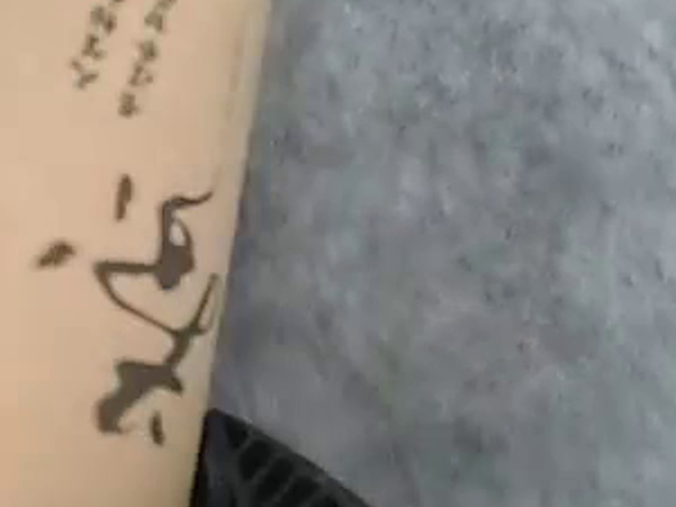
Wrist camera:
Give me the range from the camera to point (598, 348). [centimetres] Roughly 17.9cm
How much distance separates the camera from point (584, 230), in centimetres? Roughly 18.3cm
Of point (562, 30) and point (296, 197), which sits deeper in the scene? Point (562, 30)
